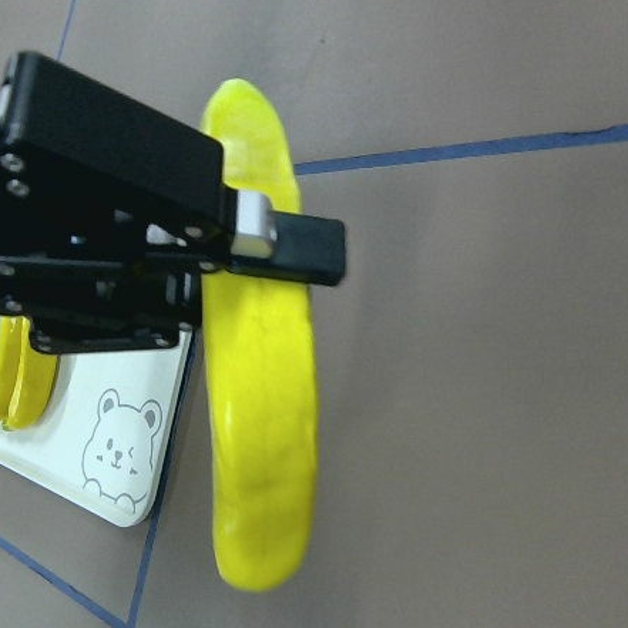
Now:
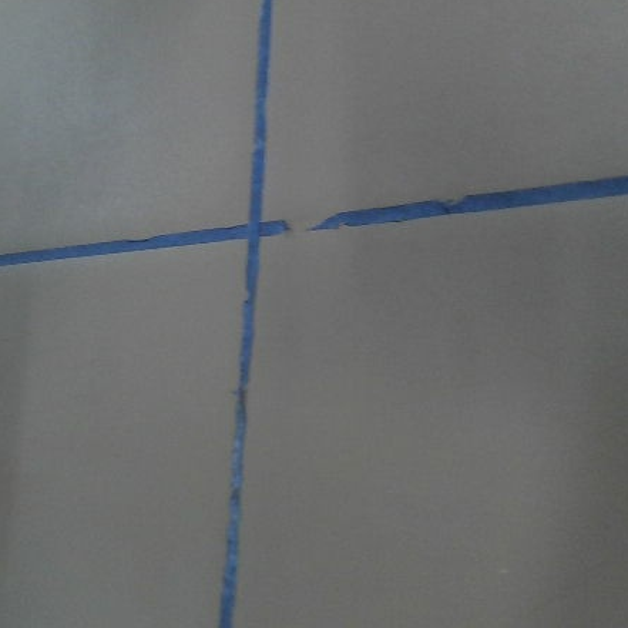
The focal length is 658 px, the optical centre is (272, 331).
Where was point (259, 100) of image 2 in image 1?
out of view
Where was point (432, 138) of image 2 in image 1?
out of view
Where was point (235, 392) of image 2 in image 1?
out of view
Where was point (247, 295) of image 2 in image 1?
out of view
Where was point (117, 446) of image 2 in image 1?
[539, 391]
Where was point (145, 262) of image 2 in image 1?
[601, 157]
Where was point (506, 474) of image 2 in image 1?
out of view
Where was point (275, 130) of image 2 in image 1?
out of view
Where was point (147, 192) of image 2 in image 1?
[607, 67]
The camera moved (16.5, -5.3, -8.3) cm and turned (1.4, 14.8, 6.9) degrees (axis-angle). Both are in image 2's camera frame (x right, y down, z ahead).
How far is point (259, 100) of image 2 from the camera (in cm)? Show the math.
In image 1: out of view, so can't triangulate
Estimated depth ~ 45.7 cm
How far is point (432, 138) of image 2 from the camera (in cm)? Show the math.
In image 1: out of view, so can't triangulate
Estimated depth ~ 39.1 cm
